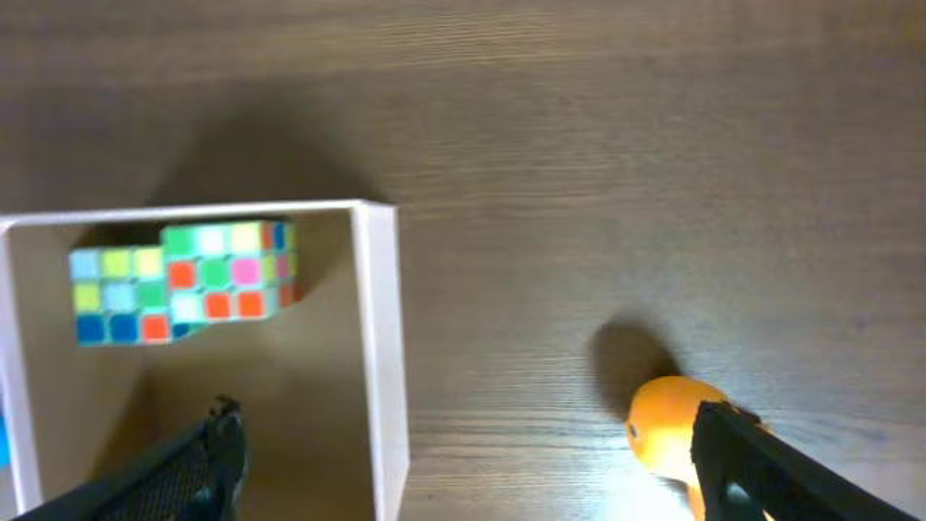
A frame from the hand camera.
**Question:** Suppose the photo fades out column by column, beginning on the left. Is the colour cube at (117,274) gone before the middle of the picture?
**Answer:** yes

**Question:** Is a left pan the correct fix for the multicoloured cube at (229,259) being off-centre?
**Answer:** yes

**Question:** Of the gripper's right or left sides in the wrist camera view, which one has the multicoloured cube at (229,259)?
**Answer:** left

